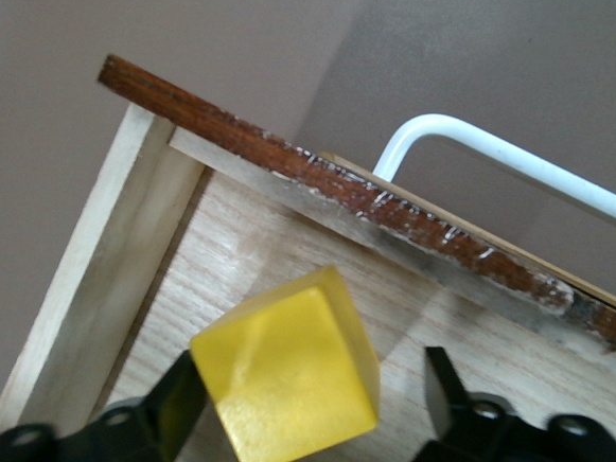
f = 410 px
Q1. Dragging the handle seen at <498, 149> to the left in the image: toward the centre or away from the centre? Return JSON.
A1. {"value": "toward the centre"}

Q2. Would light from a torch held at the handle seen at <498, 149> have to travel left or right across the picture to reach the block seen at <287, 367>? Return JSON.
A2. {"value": "left"}

